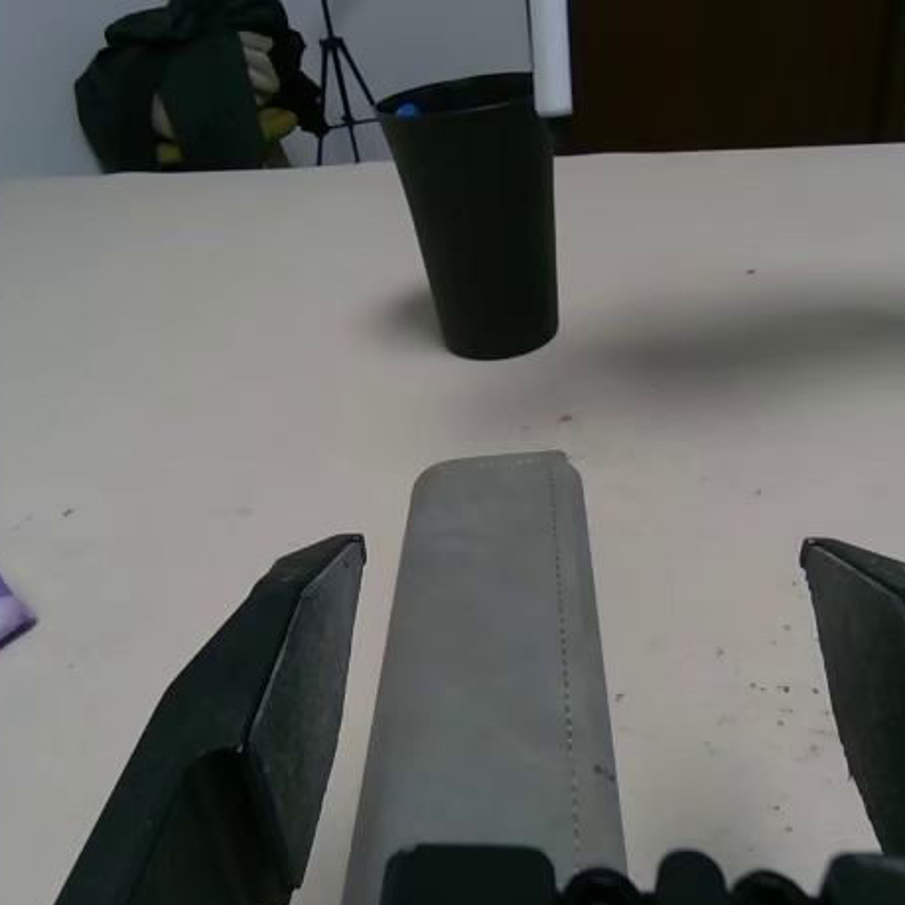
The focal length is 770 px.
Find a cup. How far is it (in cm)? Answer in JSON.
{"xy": [480, 215], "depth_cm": 32.8}
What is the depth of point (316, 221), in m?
0.604
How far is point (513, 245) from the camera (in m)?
0.341
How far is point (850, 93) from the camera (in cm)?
164.2
